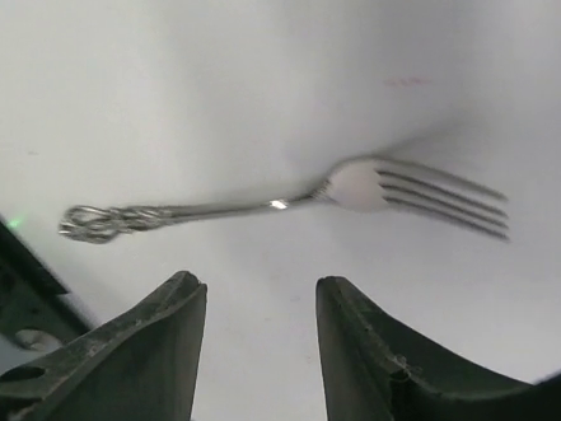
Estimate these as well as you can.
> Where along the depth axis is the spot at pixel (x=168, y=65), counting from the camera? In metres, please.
0.173m or so.
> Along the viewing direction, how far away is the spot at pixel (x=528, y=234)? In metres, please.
It's about 0.203m away.
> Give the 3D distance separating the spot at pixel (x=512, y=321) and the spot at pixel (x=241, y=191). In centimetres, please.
It's about 14.9cm.
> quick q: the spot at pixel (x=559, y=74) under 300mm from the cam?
Yes
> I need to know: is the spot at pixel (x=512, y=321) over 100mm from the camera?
Yes
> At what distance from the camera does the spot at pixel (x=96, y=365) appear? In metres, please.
Roughly 0.074m from the viewpoint.
